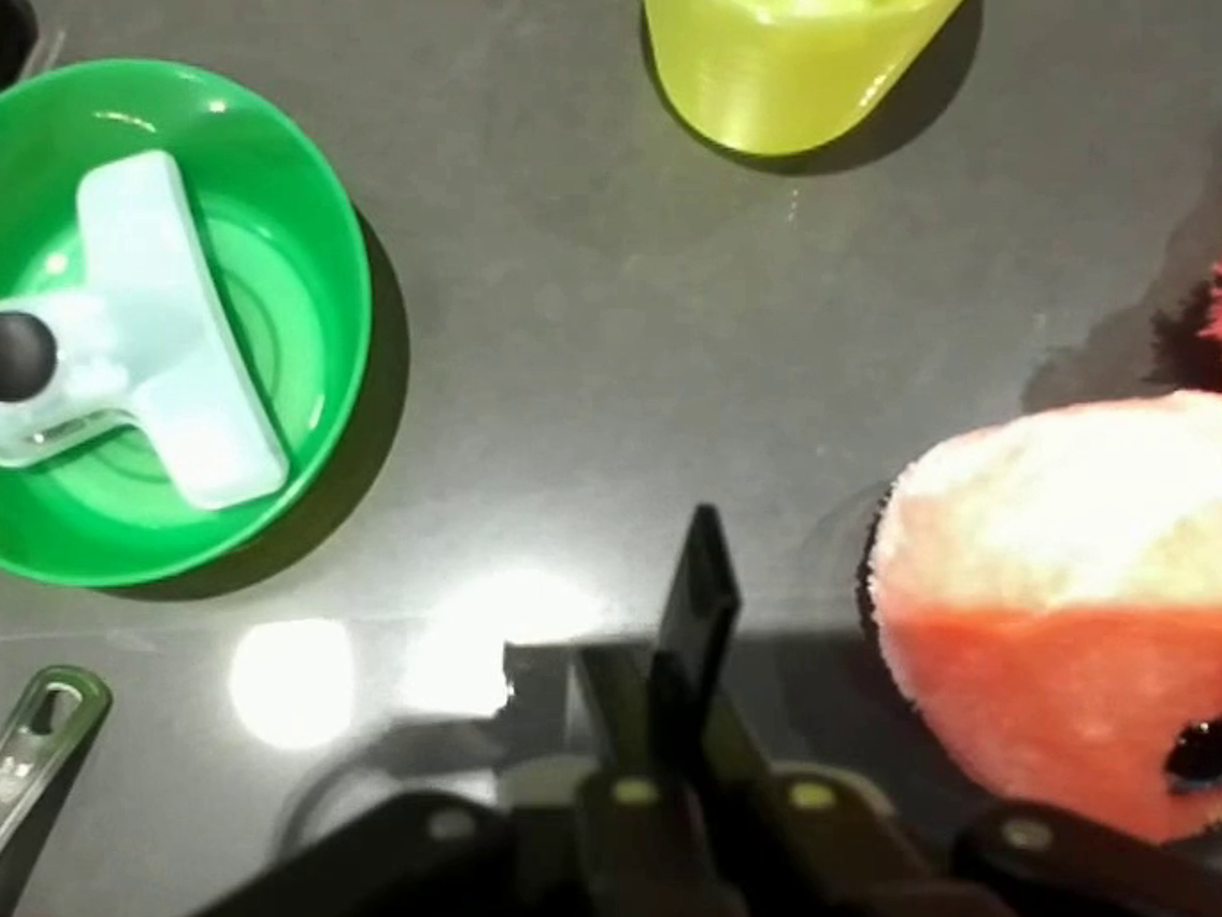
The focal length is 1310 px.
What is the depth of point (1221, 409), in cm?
25.5
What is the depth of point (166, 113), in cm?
30.9
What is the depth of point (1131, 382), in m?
0.303
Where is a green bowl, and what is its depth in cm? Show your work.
Pixel: (81, 521)
Endpoints: (113, 61), (113, 584)
Apparent size = 584 - 61 = 523 px
Physical size: about 12.0 cm
Distance from the camera = focal length * physical size / apparent size = 1310 * 12.0 / 523 = 30.1 cm
